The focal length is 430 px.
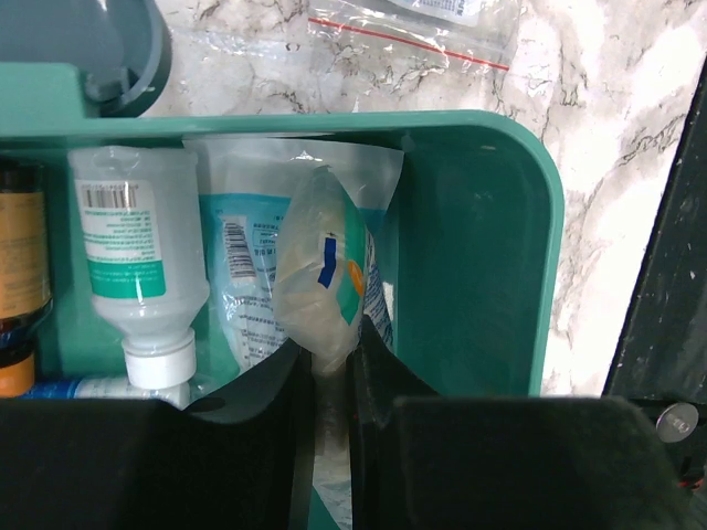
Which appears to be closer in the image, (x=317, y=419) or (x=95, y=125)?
(x=95, y=125)

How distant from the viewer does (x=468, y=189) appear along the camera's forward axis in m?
0.129

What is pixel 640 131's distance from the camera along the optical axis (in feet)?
0.733

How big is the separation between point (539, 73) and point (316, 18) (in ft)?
0.357

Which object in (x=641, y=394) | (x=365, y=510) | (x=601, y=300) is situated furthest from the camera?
(x=641, y=394)

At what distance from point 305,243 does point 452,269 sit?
61 mm

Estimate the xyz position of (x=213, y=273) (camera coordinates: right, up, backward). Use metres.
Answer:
(-0.067, -0.001, -0.201)

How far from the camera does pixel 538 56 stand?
20.5 cm

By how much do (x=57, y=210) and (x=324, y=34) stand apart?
0.141m

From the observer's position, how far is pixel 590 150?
0.222 m

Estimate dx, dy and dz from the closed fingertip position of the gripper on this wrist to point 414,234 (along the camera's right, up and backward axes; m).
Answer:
(0.033, 0.035, -0.044)

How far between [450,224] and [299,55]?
105 millimetres

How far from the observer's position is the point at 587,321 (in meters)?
0.253

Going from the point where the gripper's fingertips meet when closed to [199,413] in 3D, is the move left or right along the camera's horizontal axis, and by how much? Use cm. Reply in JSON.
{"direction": "left", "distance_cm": 1.7}

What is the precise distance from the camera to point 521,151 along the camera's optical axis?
0.297 ft

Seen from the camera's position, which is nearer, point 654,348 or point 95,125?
point 95,125

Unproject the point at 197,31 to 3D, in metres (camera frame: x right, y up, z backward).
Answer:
(-0.068, 0.101, -0.182)

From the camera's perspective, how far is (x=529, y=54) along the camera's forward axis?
0.669ft

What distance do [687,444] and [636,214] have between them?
0.564ft

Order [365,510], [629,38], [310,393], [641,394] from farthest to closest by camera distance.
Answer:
[641,394], [629,38], [310,393], [365,510]

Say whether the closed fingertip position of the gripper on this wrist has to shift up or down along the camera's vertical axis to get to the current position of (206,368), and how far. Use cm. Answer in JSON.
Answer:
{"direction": "down", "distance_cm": 3.1}

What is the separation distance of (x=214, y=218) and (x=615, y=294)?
0.225 m

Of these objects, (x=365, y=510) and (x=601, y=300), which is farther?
(x=601, y=300)

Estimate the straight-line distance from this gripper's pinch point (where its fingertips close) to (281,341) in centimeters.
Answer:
5.2

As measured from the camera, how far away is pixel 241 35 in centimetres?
18.4

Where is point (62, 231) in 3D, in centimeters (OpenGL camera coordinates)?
(-13.3, 1.8, -19.2)

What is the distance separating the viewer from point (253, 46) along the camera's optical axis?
18.6 cm
